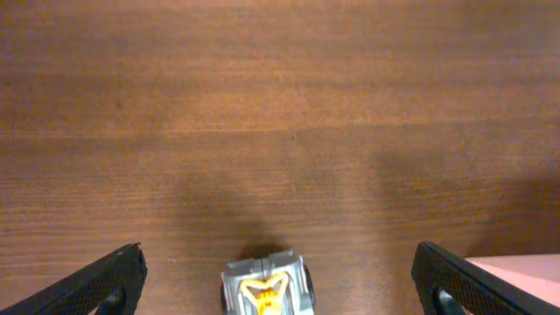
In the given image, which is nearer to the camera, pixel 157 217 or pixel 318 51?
pixel 157 217

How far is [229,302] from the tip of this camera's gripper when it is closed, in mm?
88

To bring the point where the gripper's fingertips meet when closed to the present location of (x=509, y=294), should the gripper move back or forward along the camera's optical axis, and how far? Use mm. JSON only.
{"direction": "back", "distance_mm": 35}

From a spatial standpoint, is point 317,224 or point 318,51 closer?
point 317,224

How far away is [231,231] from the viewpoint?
228 mm

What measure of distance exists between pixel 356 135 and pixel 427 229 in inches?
3.93

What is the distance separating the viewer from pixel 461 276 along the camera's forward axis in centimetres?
7.1

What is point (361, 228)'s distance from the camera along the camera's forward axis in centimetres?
23.6

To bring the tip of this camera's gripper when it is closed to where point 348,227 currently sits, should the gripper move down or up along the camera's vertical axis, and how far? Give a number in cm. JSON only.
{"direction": "down", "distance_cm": 2.3}

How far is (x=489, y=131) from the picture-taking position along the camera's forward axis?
0.259m

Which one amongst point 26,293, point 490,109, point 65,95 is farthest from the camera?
point 490,109

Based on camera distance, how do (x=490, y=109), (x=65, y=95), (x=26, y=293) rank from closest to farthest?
(x=26, y=293)
(x=65, y=95)
(x=490, y=109)

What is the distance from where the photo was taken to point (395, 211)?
24.0cm

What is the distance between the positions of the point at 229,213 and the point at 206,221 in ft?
0.063

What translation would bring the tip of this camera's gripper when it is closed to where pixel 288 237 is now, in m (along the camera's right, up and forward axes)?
(0.007, -0.030, 0.135)

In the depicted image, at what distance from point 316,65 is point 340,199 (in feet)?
0.402

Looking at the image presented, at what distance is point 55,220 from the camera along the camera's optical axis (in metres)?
0.220

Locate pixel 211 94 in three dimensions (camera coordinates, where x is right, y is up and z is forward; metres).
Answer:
(-0.061, 0.055, 0.248)

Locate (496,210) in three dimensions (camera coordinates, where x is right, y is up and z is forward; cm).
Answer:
(18.7, -4.5, 24.4)

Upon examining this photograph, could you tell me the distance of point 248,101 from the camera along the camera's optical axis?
0.817 ft

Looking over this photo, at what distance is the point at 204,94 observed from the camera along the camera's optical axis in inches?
9.74

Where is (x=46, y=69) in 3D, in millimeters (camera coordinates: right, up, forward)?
(-201, 76, 241)

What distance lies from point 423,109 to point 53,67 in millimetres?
329

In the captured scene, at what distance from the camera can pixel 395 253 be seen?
23.4 cm

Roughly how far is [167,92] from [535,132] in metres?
0.337

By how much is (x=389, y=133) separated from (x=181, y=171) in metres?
0.183
